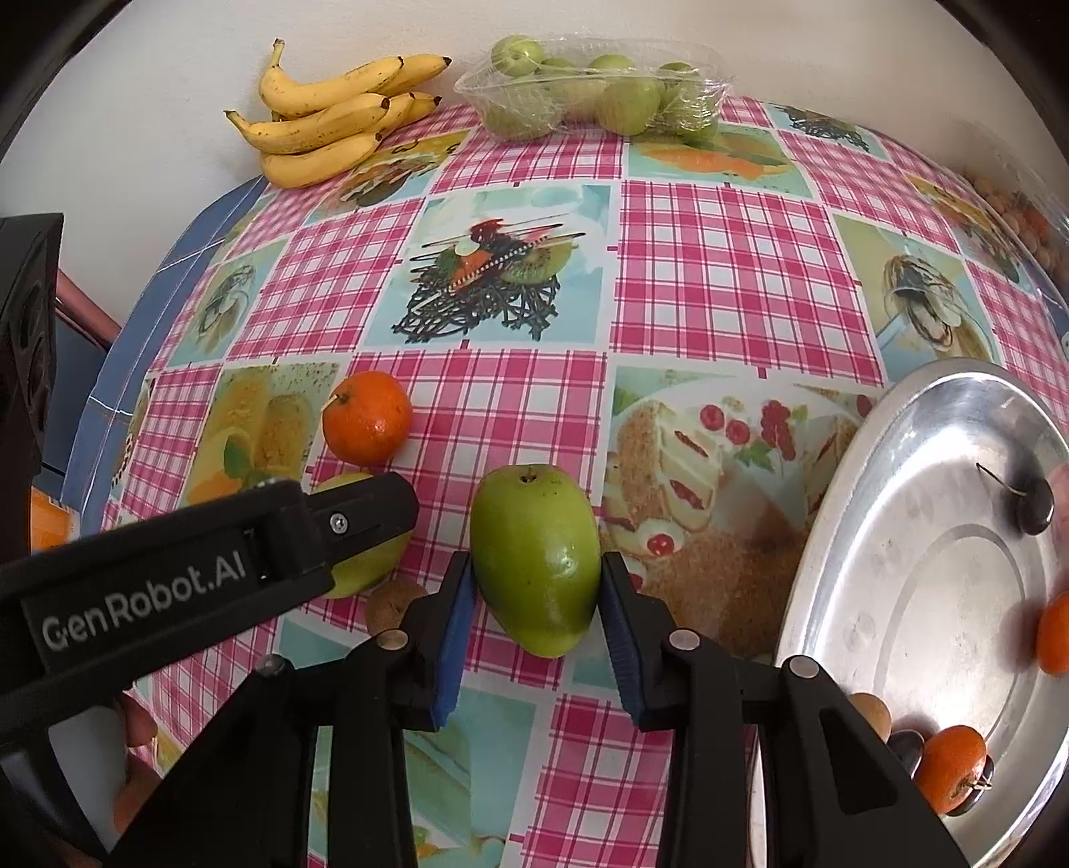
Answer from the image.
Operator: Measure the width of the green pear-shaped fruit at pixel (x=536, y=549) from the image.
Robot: A gripper closing on the green pear-shaped fruit at pixel (x=536, y=549) needs an opening of about 1.4 inches.
